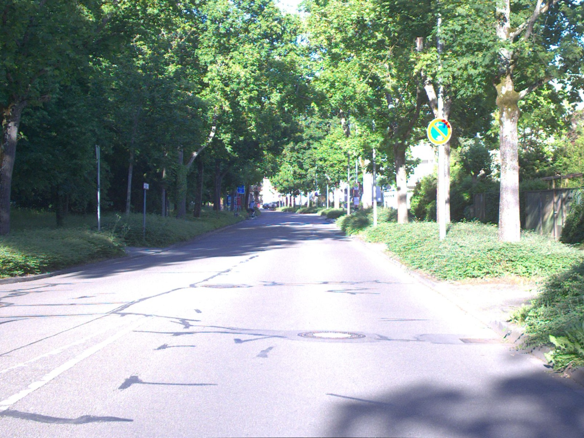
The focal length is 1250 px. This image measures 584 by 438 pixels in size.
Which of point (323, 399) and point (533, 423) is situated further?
point (323, 399)

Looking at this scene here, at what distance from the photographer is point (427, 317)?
16897mm

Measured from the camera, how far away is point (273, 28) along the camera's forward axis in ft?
218

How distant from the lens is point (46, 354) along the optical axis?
1205cm

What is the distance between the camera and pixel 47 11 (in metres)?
27.6

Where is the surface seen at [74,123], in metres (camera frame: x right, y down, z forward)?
(-8.36, -3.63, 48.16)

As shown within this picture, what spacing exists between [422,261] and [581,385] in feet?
57.6

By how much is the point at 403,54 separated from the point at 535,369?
28.6 m

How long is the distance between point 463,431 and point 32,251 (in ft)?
65.4

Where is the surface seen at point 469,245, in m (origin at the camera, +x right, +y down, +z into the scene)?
(3.45, 0.50, 24.22)

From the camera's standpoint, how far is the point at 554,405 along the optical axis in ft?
31.5

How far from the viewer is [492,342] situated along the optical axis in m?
14.3

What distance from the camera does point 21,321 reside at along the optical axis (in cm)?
1594

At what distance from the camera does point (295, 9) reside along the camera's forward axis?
7376 centimetres

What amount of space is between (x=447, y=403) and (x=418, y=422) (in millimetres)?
952

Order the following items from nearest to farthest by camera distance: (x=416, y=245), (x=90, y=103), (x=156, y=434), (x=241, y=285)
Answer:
(x=156, y=434), (x=241, y=285), (x=416, y=245), (x=90, y=103)

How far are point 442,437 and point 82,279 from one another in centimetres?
1796

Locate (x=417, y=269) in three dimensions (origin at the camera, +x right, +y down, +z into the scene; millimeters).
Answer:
(2824, 1145, 28213)

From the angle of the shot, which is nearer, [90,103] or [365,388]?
[365,388]

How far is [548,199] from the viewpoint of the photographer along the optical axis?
138 ft

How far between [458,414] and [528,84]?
16.9m

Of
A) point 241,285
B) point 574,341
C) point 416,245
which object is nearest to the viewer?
point 574,341

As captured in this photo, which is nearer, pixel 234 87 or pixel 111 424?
pixel 111 424
